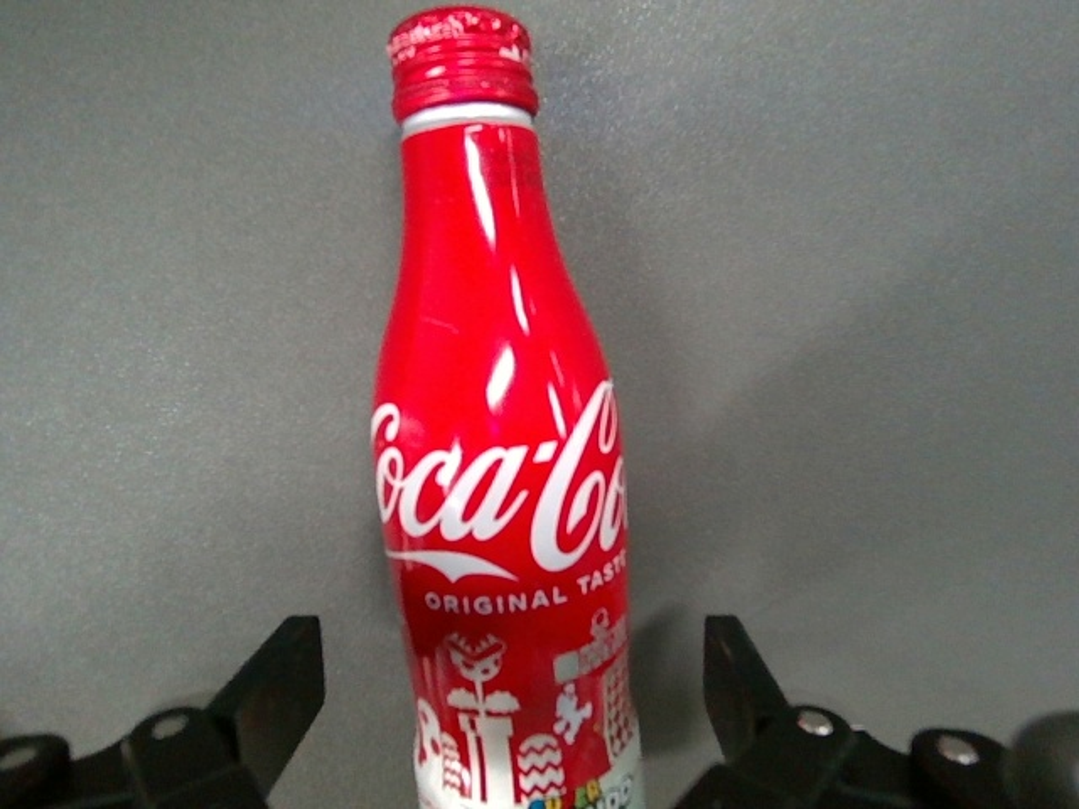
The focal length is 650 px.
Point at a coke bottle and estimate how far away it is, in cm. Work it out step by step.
Pixel: (503, 491)
Opposite edges: (371, 423), (616, 401)
Size in the image = √((616 - 371)² + (423 - 401)²) = 246 px
True size ≈ 4.7 cm
Depth = focal length × true size / size in the image = 650 × 4.7 / 246 = 12.4 cm
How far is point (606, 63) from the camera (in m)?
0.153
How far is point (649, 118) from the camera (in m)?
0.155
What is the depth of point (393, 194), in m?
0.155
